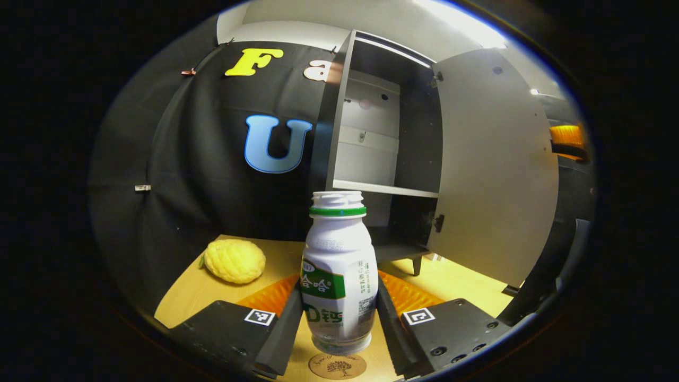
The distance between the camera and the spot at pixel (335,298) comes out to 8.7 cm.
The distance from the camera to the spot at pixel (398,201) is 65.0 cm.
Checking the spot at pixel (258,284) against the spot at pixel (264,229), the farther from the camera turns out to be the spot at pixel (264,229).
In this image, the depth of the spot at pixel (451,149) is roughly 40.9 cm.
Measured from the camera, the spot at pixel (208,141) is 58.0 cm away.
